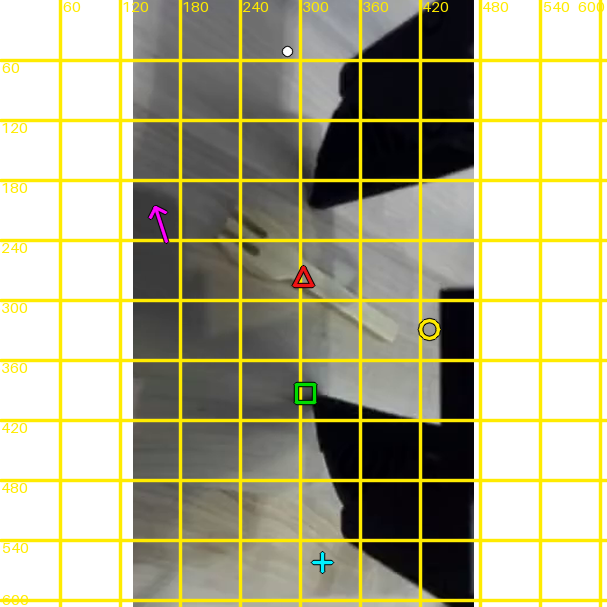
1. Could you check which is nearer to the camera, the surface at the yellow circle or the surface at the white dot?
surface at the white dot
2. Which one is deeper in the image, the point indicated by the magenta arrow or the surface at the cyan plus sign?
surface at the cyan plus sign
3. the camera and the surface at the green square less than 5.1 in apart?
No.
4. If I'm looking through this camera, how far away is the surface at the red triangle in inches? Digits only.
8.0
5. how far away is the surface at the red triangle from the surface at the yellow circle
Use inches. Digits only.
3.8
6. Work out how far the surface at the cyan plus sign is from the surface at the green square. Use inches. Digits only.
3.3
